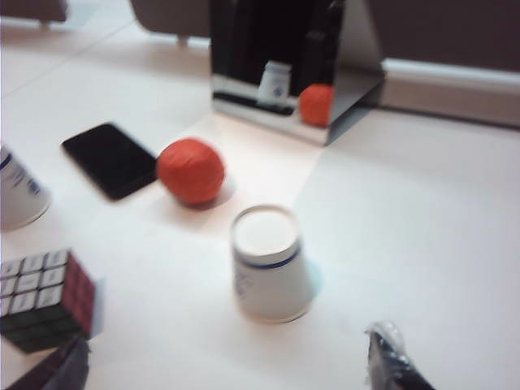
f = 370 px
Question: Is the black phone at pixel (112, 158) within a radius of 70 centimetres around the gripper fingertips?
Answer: Yes.

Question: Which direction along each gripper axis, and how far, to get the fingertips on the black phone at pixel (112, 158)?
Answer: Left: 19.9 centimetres / down: 13.4 centimetres / forward: 37.3 centimetres.

